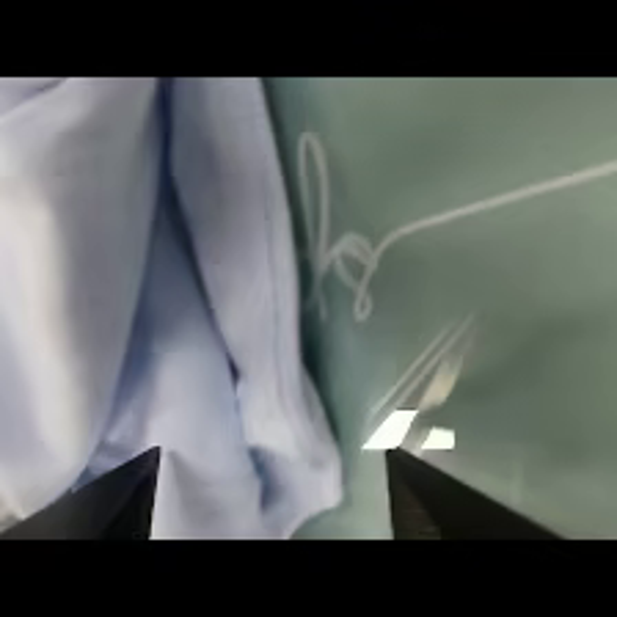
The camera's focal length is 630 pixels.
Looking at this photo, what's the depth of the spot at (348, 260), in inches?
6.0 in

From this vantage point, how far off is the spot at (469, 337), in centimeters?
14.5 cm

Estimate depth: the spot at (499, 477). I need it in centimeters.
16.0 cm

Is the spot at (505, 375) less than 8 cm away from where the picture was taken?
no

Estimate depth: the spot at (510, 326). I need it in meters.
0.137 m

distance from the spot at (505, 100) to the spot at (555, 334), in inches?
1.9 in

